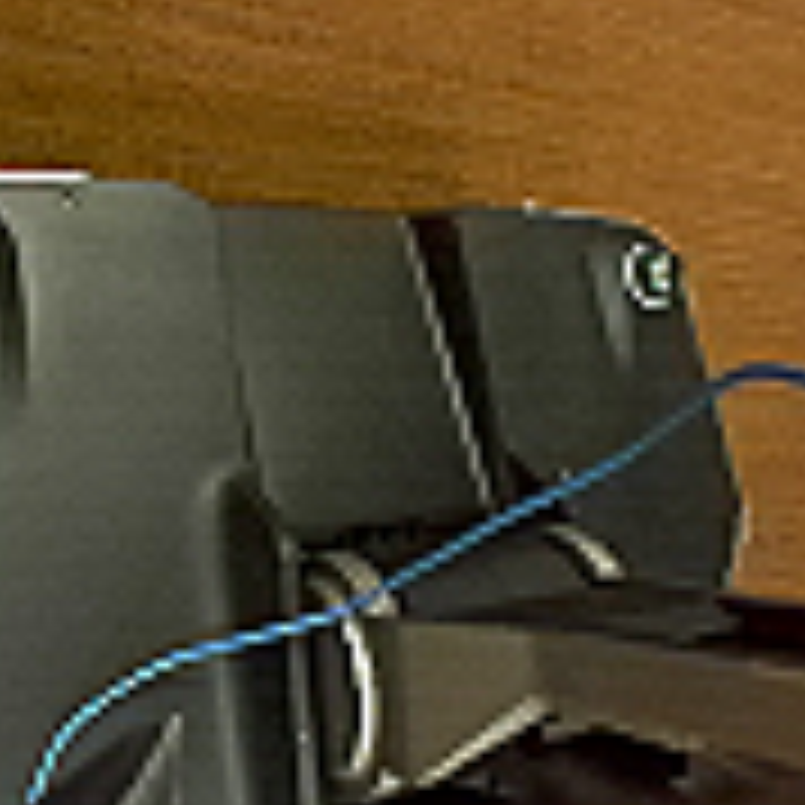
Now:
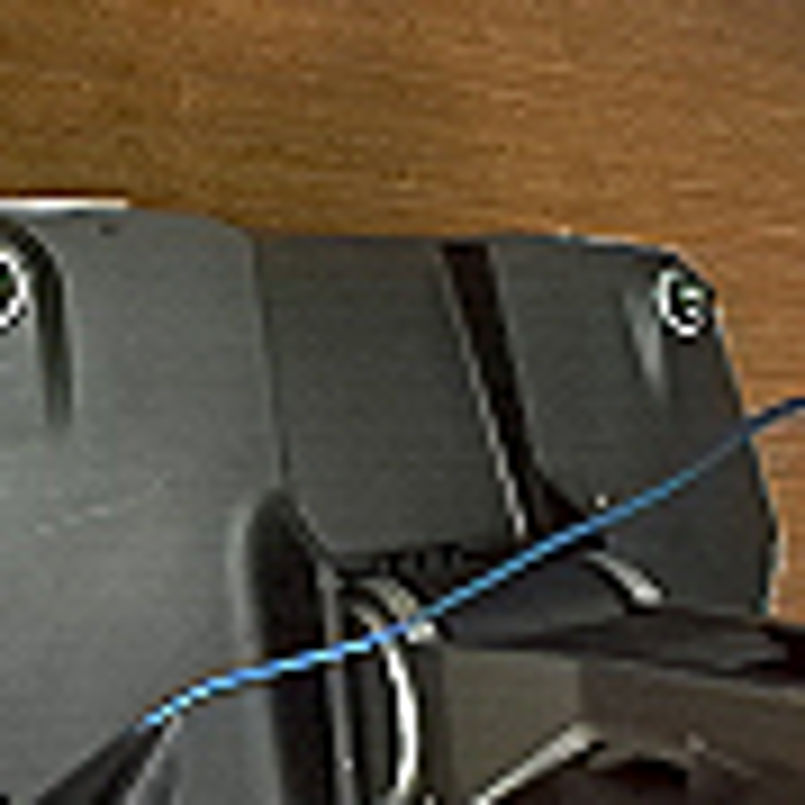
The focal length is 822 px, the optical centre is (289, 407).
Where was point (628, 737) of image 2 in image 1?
[583, 710]
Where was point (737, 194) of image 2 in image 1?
[710, 162]
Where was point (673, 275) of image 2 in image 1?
[641, 249]
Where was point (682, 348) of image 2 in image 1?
[647, 320]
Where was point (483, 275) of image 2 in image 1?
[449, 247]
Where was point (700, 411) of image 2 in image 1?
[664, 381]
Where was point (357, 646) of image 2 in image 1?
[319, 620]
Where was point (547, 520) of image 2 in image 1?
[509, 491]
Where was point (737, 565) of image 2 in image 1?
[697, 535]
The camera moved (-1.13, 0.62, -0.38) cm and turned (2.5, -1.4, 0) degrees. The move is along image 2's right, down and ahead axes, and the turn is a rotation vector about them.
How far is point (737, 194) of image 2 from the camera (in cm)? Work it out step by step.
Match in image 1: (710, 162)
Lens distortion: small
Corrected for the turn = (710, 162) rotated by (-2.5, 1.4, 0) degrees = (730, 198)
Shift in x = 730 − 737 = -7 px, too small to triangulate
Estimated depth ≈ 113.6 cm
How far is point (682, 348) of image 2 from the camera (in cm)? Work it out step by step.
Match in image 1: (647, 320)
Lens distortion: small
Corrected for the turn = (647, 320) rotated by (-2.5, 1.4, 0) degrees = (670, 355)
Shift in x = 670 − 682 = -12 px
Pixels from centre = 670 − 289 = 381 px
Depth = (focal length × move right − pixels from centre × move ahead) / shift = (822 × (-1.13) − 381 × (-0.38)) / (-12) = (-928.86 − (-144.78)) / (-12) = -784.08 / (-12) = 65.3 cm
